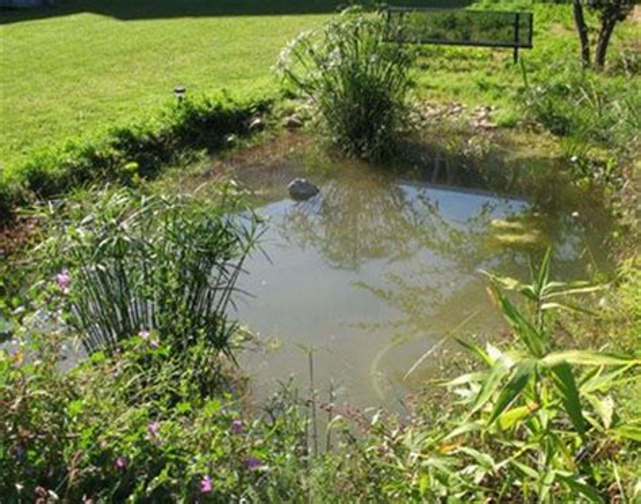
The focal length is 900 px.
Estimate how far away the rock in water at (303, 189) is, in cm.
749.6
